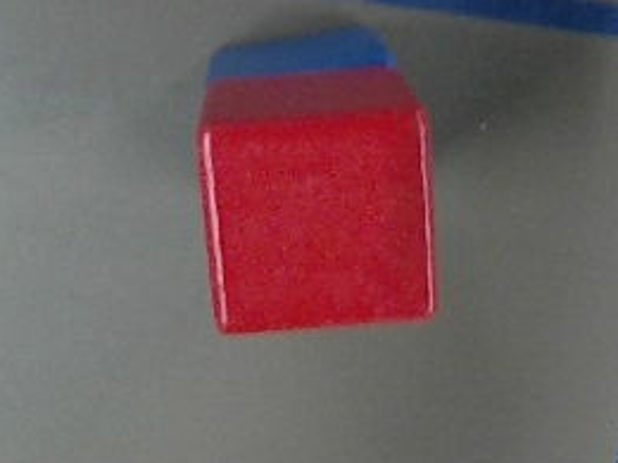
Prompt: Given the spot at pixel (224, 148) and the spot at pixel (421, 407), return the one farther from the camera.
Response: spot at pixel (421, 407)

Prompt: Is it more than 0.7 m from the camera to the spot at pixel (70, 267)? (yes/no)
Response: no

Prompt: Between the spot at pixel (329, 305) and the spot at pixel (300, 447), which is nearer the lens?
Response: spot at pixel (329, 305)

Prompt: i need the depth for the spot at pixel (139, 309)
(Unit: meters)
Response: 0.346

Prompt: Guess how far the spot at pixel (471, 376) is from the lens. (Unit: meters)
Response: 0.359

